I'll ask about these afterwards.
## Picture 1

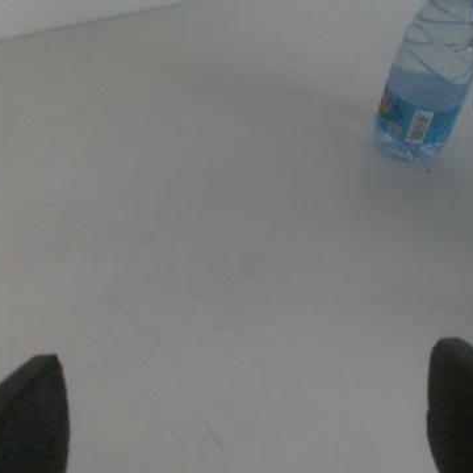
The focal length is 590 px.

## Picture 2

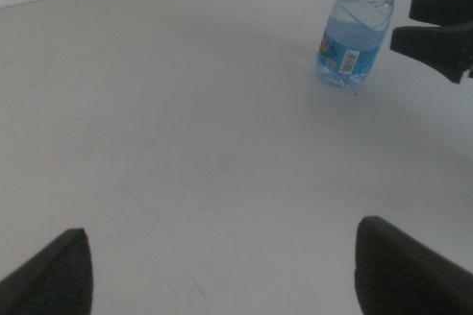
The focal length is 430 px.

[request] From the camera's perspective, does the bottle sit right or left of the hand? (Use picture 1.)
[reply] Right.
